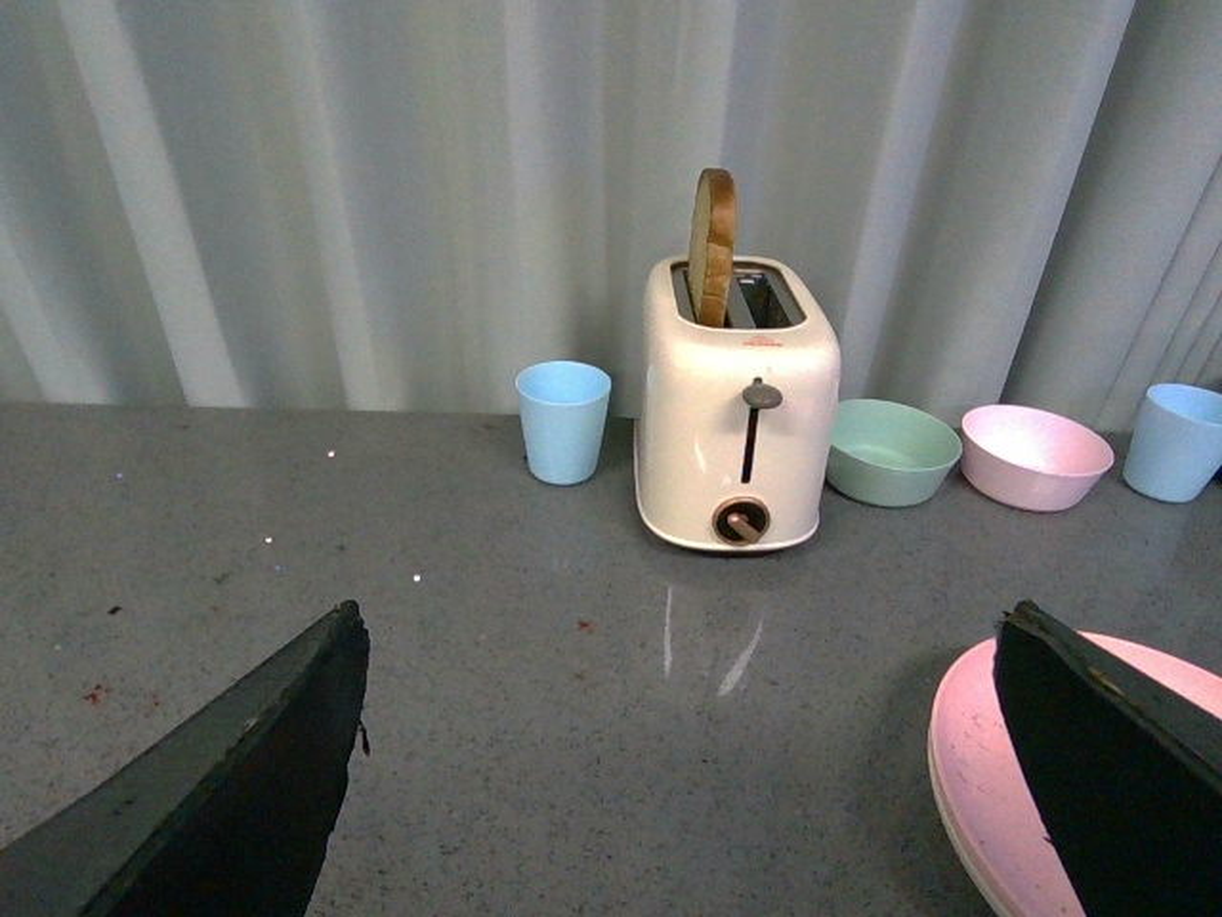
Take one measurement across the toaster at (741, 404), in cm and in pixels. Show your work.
Physical size ≈ 12.7 cm
Endpoints: (642, 397), (833, 411)
Apparent size = √((833 − 642)² + (411 − 397)²) = 192 px
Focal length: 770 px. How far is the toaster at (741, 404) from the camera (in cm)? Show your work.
Depth = focal length × physical size / apparent size = 770 × 12.7 / 192 = 50.9 cm
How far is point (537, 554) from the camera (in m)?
0.560
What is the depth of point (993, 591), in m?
0.540
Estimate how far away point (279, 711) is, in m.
0.076
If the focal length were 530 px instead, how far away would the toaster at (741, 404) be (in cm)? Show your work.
Depth = focal length × physical size / apparent size = 530 × 12.7 / 192 = 35.1 cm
